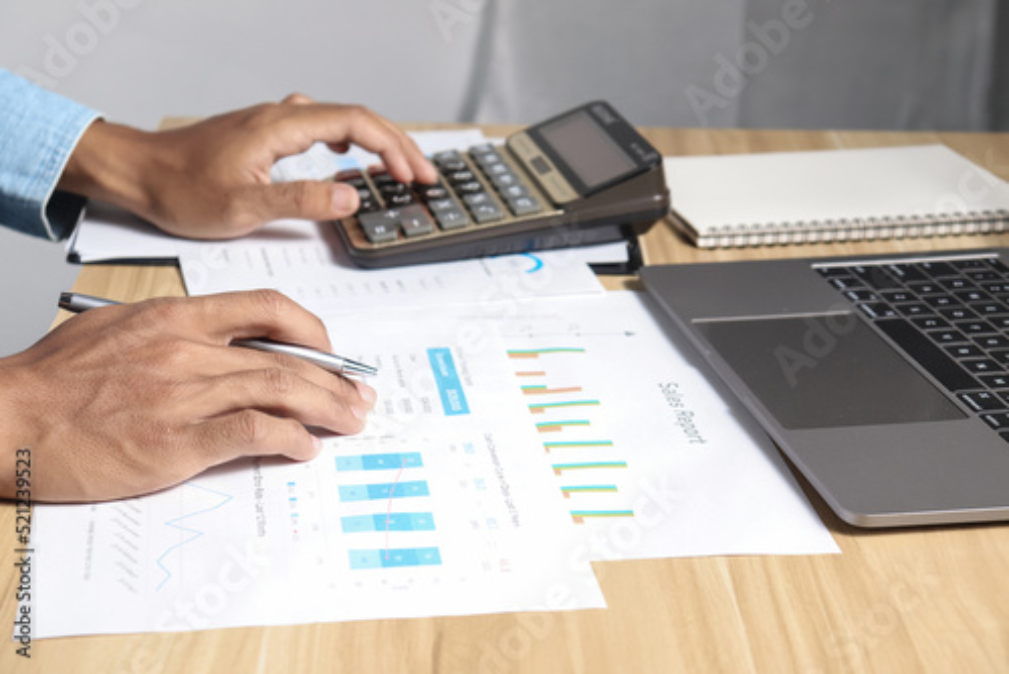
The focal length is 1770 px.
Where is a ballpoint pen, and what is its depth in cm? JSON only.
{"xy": [261, 346], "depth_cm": 71.8}
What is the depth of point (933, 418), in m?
0.70
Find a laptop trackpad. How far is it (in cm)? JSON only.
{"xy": [826, 372], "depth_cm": 73.2}
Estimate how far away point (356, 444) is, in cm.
69.1
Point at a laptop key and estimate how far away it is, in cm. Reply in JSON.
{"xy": [927, 354], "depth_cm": 74.5}
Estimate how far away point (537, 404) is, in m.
0.72
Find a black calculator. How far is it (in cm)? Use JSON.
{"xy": [513, 194], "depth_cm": 86.4}
